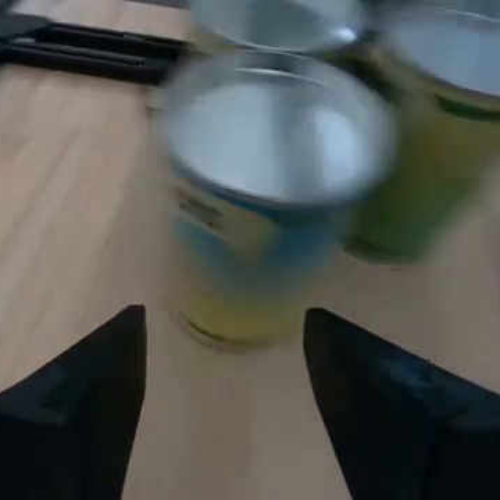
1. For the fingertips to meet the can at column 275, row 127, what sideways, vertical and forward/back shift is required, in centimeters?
right by 1.3, up by 4.6, forward by 3.7
